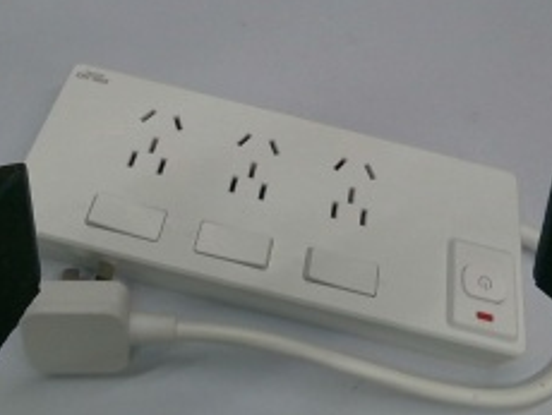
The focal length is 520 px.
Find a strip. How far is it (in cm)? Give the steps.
Position in the image: (284, 207)
Endpoints: (32, 149), (518, 270)
Size in the image = √((518 - 32)² + (270 - 149)²) = 501 px
True size ≈ 20.9 cm
Distance from the camera = focal length × true size / size in the image = 520 × 20.9 / 501 = 21.7 cm
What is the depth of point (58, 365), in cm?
19.1
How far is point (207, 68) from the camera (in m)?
0.282
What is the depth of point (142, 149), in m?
0.224
